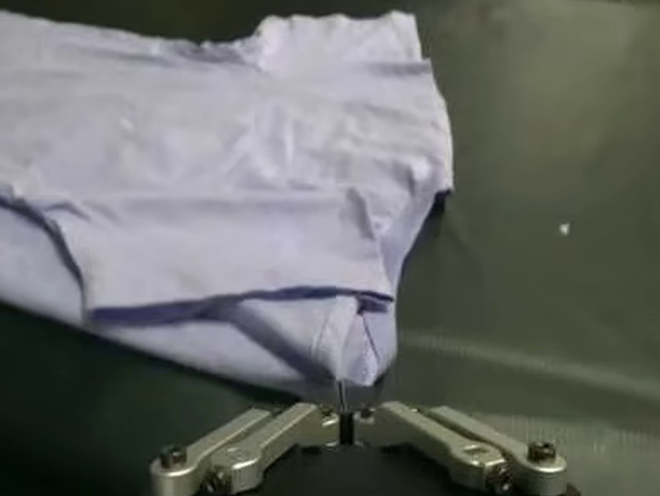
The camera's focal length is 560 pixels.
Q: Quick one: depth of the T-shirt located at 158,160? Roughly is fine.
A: Around 35 cm
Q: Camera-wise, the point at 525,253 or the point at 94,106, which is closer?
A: The point at 525,253
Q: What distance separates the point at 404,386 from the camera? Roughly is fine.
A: Around 25 cm
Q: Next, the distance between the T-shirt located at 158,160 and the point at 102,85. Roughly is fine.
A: Around 11 cm
